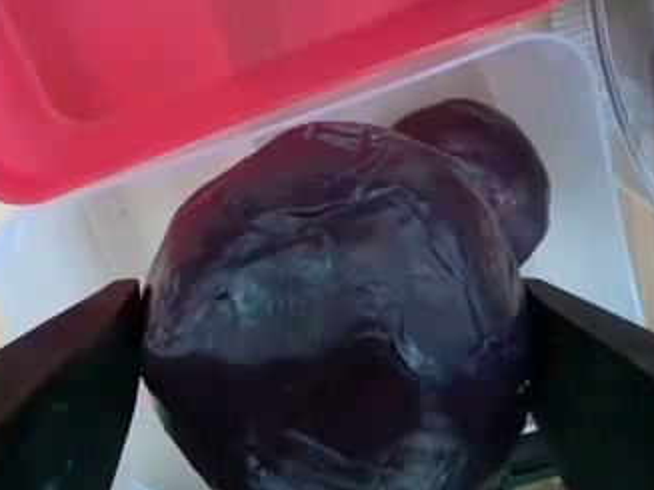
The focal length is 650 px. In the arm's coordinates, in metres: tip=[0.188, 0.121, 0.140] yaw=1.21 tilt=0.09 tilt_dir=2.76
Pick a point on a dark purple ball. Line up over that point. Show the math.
Dark purple ball: at (333, 317)
Going straight down, the gripper lands at: (331, 313)
Error right in the picture ≈ -0.002 m
Error up in the picture ≈ 0.010 m
Picture right, in the arm's axes = (cos(yaw), sin(yaw)) = (cos(1.21), sin(1.21)) = (0.353, 0.936)
Picture up, in the arm's axes = (-sin(yaw), cos(yaw)) = (-0.936, 0.353)
Move = error right · picture right + error up · picture up = -0.002 · (0.353, 0.936) + 0.010 · (-0.936, 0.353) = (-0.010, 0.002) m
Target = tip + move = (0.188, 0.121) + (-0.010, 0.002) = (0.178, 0.123) m
Length of the move = √((-0.010)² + 0.002²) = 0.010 m
Lined up to begin with (within 0.02 m)? 0.010 < 0.02, so yes
